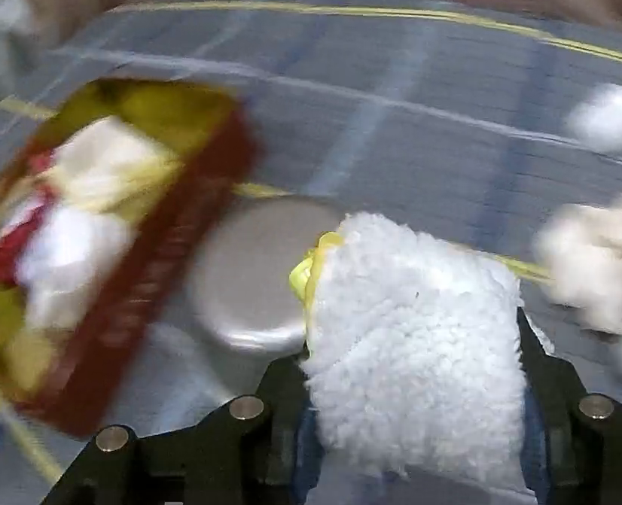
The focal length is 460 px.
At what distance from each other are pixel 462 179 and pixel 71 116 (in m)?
0.313

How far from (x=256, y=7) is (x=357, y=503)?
0.460m

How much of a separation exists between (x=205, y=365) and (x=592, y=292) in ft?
0.632

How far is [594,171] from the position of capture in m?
0.249

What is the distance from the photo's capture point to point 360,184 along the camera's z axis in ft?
0.929

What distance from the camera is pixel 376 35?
0.368 meters

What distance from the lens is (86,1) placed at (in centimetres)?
59.8

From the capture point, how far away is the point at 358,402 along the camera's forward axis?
0.086 m

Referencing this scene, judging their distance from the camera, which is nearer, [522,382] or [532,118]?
[522,382]

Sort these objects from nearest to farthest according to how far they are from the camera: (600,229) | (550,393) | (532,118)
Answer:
(550,393)
(600,229)
(532,118)

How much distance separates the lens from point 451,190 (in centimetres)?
26.6

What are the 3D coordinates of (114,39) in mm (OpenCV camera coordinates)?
(-255, -245, 493)

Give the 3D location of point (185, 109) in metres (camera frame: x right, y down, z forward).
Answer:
(-0.100, -0.105, 0.337)

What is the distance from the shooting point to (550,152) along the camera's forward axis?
10.45 inches

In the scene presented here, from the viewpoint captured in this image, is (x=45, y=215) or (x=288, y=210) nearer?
(x=288, y=210)

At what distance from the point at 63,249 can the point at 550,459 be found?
25.9cm

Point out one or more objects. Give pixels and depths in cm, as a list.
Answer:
- gold tray (123, 247): 22.4 cm
- white fluffy cloth (416, 345): 8.9 cm

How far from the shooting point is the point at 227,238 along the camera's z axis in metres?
0.227
